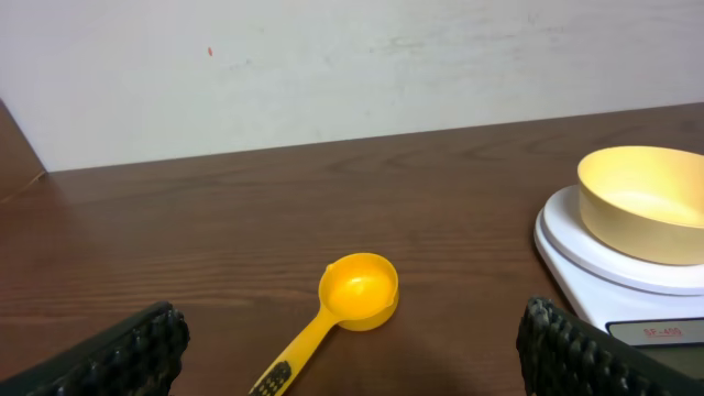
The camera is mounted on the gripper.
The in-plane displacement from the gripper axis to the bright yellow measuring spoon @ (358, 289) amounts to 4 millimetres to the right and 136 millimetres down.
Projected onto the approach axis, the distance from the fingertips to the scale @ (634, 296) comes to 125 millimetres.
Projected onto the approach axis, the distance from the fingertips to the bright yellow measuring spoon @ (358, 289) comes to 173 millimetres.
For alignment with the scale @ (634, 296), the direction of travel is right.
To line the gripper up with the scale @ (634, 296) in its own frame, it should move 199 millimetres to the right and 101 millimetres down.
